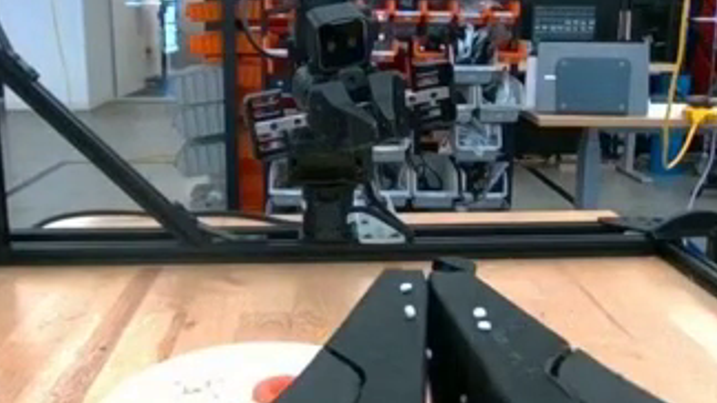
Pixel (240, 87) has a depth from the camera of two hundred forty-two centimetres.
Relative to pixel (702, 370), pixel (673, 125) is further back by one hundred sixty-six centimetres.
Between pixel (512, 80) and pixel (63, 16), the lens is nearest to pixel (512, 80).
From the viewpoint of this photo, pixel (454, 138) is two hundred twenty-seven centimetres away.
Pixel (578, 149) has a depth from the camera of two hundred fifty-five centimetres.
